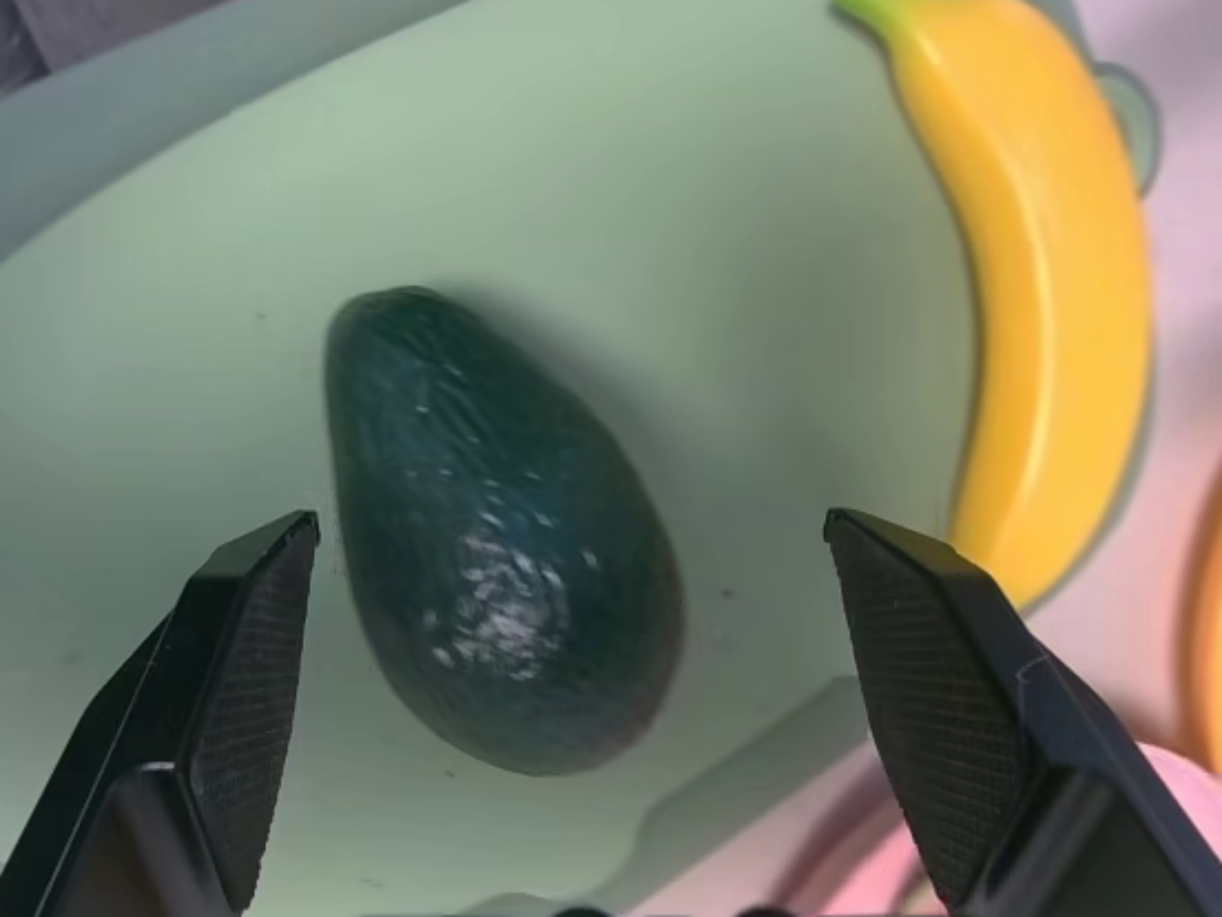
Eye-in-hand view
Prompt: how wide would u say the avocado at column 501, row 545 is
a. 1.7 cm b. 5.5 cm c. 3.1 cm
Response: b

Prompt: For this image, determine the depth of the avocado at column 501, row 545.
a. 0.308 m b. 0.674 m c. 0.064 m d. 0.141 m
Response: d

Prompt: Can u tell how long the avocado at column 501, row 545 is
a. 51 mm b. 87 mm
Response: b

